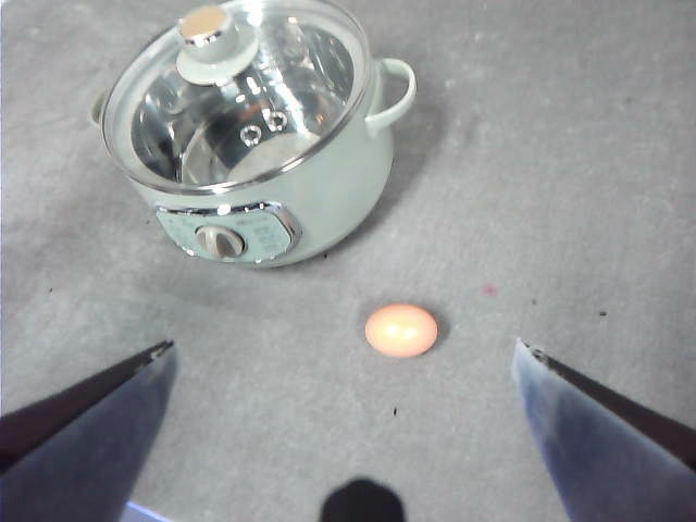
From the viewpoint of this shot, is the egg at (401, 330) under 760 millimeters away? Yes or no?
yes
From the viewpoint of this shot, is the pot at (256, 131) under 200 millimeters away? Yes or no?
no
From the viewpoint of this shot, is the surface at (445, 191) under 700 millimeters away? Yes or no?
yes
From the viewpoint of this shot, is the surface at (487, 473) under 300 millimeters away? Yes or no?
no
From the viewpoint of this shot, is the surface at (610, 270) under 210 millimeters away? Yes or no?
no
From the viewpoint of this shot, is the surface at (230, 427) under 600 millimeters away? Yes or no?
yes
